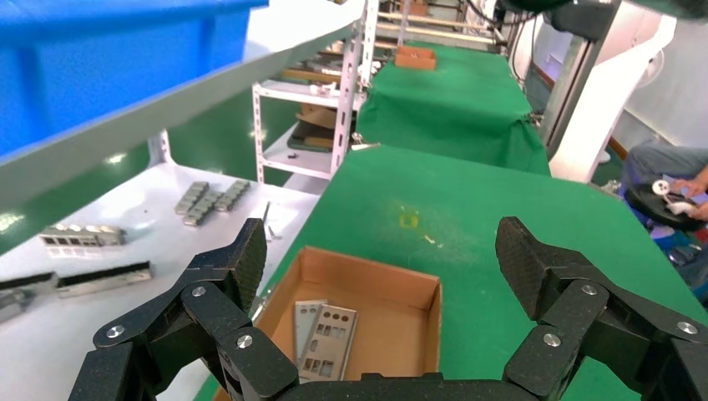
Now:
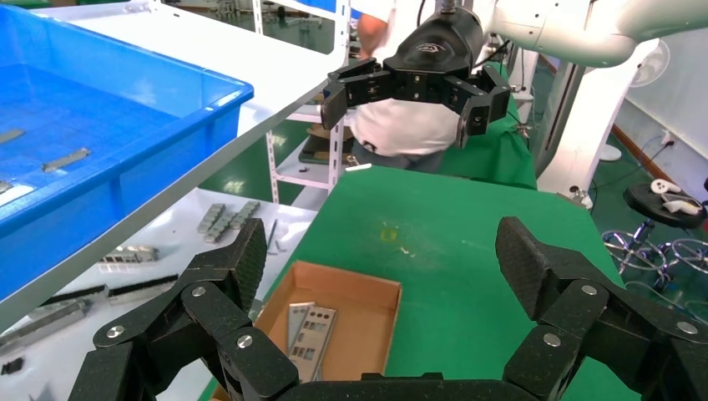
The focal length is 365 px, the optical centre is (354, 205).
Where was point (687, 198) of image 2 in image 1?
[688, 200]
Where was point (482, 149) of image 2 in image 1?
[492, 139]
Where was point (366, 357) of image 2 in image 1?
[401, 371]
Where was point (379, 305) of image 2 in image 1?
[409, 304]
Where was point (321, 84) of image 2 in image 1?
[343, 29]
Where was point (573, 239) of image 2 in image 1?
[617, 233]
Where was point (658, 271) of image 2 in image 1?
hidden
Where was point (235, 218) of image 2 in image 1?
[221, 199]
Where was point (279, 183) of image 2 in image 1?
[265, 169]
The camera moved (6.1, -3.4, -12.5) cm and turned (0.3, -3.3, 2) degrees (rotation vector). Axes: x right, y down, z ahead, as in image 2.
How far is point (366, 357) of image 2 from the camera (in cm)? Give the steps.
Match in image 1: (401, 371)
Lens distortion: small
Corrected for the turn = (401, 371) rotated by (-0.3, 3.3, -2) degrees = (429, 373)
Disparity in x = 429 - 366 = 63 px
Pixels from centre = 429 - 354 = 75 px
Depth = (focal length · move right - pixels from centre · move ahead) / disparity = (365 · 6.1 - 75 · (-12.5)) / 63 = (2226.5 - (-937.5)) / 63 = 3164 / 63 = 50.2 cm
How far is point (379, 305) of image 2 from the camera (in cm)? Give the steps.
Match in image 1: (409, 304)
Lens distortion: small
Corrected for the turn = (409, 304) rotated by (-0.3, 3.3, -2) degrees = (434, 305)
Disparity in x = 434 - 379 = 55 px
Pixels from centre = 434 - 354 = 80 px
Depth = (focal length · move right - pixels from centre · move ahead) / disparity = (365 · 6.1 - 80 · (-12.5)) / 55 = (2226.5 - (-1000)) / 55 = 3226.5 / 55 = 58.7 cm
